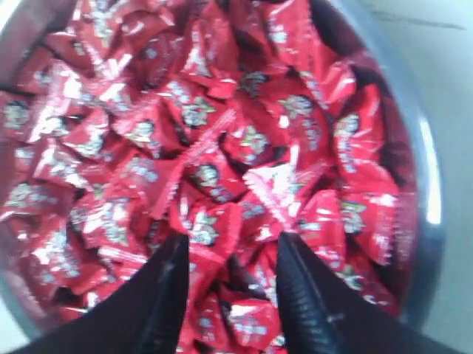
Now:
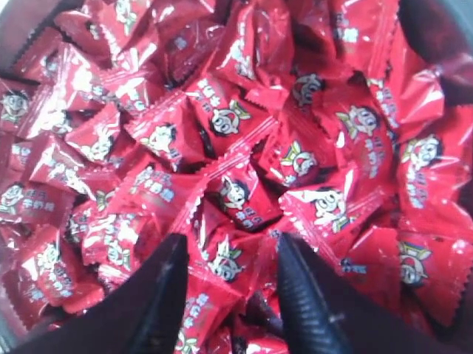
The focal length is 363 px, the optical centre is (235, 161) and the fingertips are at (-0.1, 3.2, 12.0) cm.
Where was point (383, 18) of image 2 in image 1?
[302, 23]
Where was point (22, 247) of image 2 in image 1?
[32, 237]
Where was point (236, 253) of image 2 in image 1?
[212, 219]
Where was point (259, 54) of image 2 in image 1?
[210, 55]
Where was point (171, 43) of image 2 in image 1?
[142, 53]
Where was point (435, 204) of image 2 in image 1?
[361, 166]
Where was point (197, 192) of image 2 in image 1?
[176, 174]
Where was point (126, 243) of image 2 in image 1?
[121, 222]
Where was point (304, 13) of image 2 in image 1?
[241, 21]
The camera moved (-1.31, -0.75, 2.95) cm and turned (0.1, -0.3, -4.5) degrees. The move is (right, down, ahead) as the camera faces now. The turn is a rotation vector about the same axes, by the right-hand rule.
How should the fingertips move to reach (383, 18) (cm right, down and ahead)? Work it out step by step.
Match in image 1: (302, 23)
Lens distortion: small
Without the rotation = (302, 23) rotated by (-0.1, 0.3, 4.5) degrees = (315, 29)
Disparity in x = 315 − 383 = -68 px
Pixels from centre = 315 − 235 = 80 px
Depth = (focal length × move right − pixels from centre × move ahead) ÷ disparity = (363 × (-1.31) − 80 × 2.95) ÷ (-68) = (-475.53 − 236) ÷ (-68) = -711.53 ÷ (-68) = 10.5 cm
Right of the camera = (x − centre x) × depth ÷ focal length = (383 − 235) × 10.5 ÷ 363 = 4.3 cm
Down from the camera = (y − centre y) × depth ÷ focal length = (18 − 161) × 10.5 ÷ 363 = -4.1 cm
From the fingertips = (right, down, depth) − fingertips = (4.3, -4.1, 10.5) − (-0.1, 3.2, 12.0) = (4.4, -7.3, -1.5) cm
Between the fingers? no
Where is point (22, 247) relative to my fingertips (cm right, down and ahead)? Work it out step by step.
Match in image 1: (32, 237)
Lens distortion: small
Without the rotation = (32, 237) rotated by (-0.1, 0.3, 4.5) degrees = (29, 221)
Disparity in y = 221 − 247 = -26 px
Pixels from centre = 221 − 161 = 60 px
Depth = (focal length × move down − pixels from centre × move ahead) ÷ disparity = (363 × (-0.75) − 60 × 2.95) ÷ (-26) = (-272.25 − 177) ÷ (-26) = -449.25 ÷ (-26) = 17.3 cm
Right of the camera ≈ -10.0 cm
Down from the camera ≈ 4.1 cm
From the fingertips = (right, down, depth) − fingertips = (-10.0, 4.1, 17.3) − (-0.1, 3.2, 12.0) = (-9.9, 0.9, 5.3) cm
Between the fingers? no
